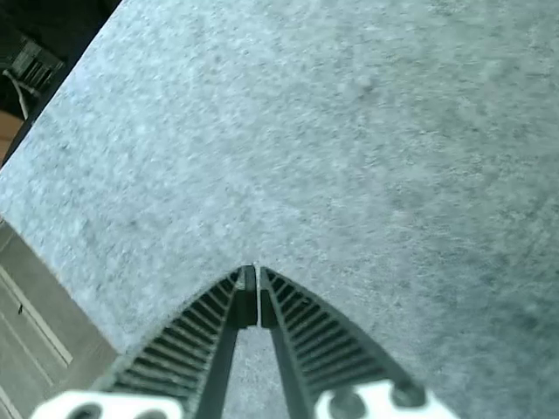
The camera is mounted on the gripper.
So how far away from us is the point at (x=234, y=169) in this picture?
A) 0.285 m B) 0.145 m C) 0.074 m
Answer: A
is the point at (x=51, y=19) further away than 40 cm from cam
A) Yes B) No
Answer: A
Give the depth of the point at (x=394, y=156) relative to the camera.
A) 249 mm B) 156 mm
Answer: A
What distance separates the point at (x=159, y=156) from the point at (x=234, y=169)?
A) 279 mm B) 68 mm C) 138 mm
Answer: B
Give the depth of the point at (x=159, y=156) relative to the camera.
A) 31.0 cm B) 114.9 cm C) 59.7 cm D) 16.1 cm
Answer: A
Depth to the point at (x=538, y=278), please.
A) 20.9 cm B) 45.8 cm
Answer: A
